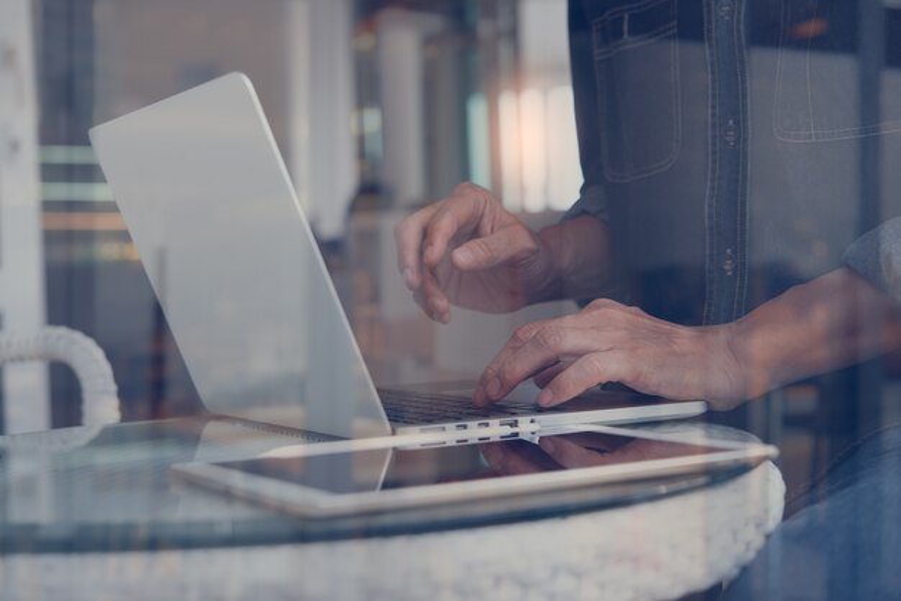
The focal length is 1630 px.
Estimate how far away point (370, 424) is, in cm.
84.0
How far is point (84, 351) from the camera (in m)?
1.165
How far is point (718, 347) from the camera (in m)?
1.001
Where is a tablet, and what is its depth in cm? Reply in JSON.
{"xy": [471, 472], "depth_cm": 73.1}
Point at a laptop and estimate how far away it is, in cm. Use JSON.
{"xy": [277, 285], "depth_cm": 86.1}
